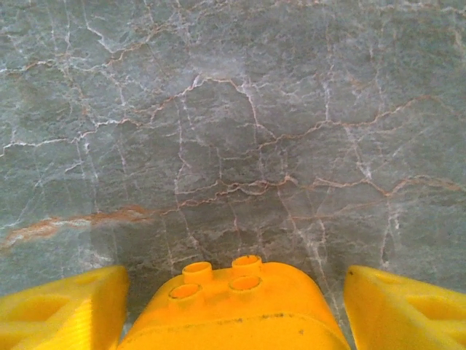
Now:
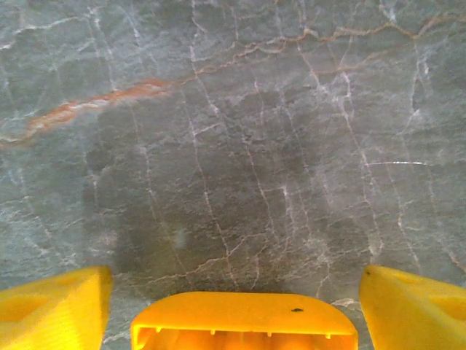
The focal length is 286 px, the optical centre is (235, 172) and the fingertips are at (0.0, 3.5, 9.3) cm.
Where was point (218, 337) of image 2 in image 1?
out of view
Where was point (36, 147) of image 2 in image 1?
[14, 257]
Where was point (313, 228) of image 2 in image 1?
out of view
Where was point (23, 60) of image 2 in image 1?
[10, 173]
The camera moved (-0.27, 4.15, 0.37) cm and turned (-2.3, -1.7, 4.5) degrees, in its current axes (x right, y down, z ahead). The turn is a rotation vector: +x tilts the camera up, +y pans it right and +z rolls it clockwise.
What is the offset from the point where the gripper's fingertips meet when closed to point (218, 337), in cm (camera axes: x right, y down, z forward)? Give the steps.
In image 1: out of view, so can't triangulate
Depth by eye ≈ 8.6 cm
Right of the camera = (x - centre x) × depth / focal length = (218 - 235) × 8.6 / 286 = -0.5 cm
Down from the camera = (y - centre y) × depth / focal length = (337 - 172) × 8.6 / 286 = 5.0 cm
From the fingertips = (right, down, depth) - fingertips = (-0.5, 5.0, 8.6) - (0.0, 3.5, 9.3) = (-0.5, 1.5, -0.7) cm
Would closing now pinch that exact spot? yes
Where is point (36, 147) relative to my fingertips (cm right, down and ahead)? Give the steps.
In image 1: (14, 257)
Lens distortion: small
With the camera's turn undone = (14, 257) rotated by (2.3, 1.7, -4.5) degrees = (36, 259)
Parallax in y = 259 - 147 = 112 px
Pixels from centre = 259 - 172 = 87 px
Depth = (focal length × move down - pixels from centre × move ahead) / parallax = (286 × 4.15 - 87 × 0.37) / 112 = (1186.9 - 32.19) / 112 = 1154.71 / 112 = 10.3 cm
Right of the camera = (x - centre x) × depth / focal length = (36 - 235) × 10.3 / 286 = -7.2 cm
Down from the camera = (y - centre y) × depth / focal length = (147 - 172) × 10.3 / 286 = -0.9 cm
From the fingertips = (right, down, depth) - fingertips = (-7.2, -0.9, 10.3) - (0.0, 3.5, 9.3) = (-7.2, -4.4, 1.0) cm
Would closing now pinch that exact spot? no
